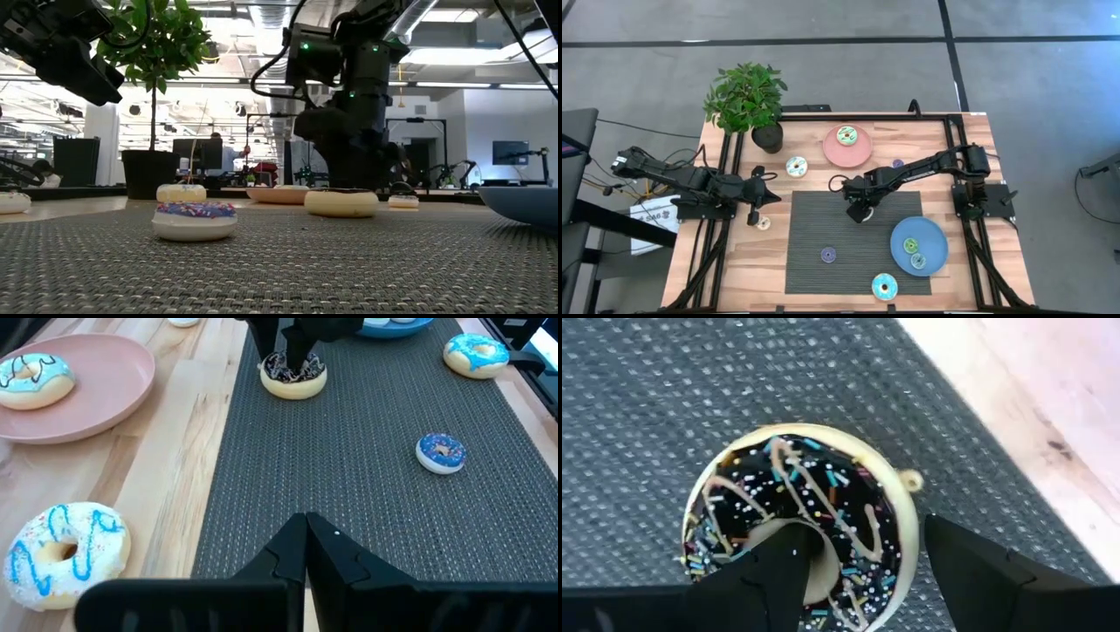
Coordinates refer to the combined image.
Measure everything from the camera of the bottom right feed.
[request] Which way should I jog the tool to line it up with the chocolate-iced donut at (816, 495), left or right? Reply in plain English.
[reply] The chocolate-iced donut at (816, 495) lies to the gripper's left.
